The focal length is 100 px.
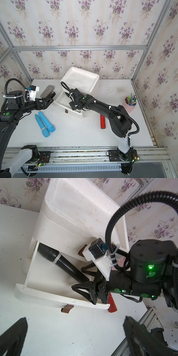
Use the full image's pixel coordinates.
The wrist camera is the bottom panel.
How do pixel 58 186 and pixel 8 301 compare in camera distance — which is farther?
pixel 8 301

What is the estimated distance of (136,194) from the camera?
759mm

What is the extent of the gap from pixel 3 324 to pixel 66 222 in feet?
0.99

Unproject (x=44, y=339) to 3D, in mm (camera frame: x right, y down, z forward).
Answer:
(-138, 210, 294)

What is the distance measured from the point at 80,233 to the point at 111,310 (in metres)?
0.41

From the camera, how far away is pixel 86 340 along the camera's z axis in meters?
0.38

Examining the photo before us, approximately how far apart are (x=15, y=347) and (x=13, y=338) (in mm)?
11

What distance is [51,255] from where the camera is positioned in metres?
0.29

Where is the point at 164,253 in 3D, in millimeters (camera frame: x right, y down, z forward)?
(119, -21, 178)

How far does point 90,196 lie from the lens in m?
0.33

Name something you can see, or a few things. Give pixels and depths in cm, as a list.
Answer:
- black microphone (66, 264): 31.1 cm

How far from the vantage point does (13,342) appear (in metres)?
0.07

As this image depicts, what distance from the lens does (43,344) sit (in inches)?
11.30

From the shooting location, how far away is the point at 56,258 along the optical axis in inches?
11.68

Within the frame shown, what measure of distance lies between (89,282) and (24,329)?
0.19 meters

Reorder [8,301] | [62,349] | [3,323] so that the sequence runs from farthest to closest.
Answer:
[62,349], [8,301], [3,323]

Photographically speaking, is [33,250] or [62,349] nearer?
[33,250]

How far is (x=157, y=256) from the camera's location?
0.584ft
